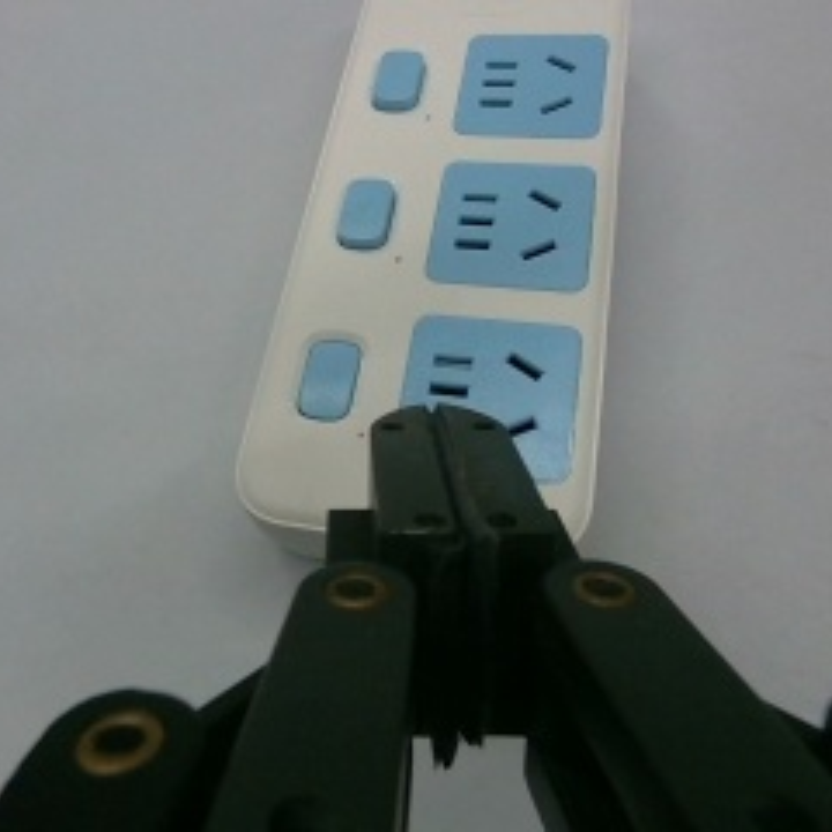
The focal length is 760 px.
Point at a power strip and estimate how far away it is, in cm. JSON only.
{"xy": [452, 244], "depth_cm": 16.6}
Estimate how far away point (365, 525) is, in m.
0.09
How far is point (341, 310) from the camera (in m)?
0.17
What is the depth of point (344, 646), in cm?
6.4
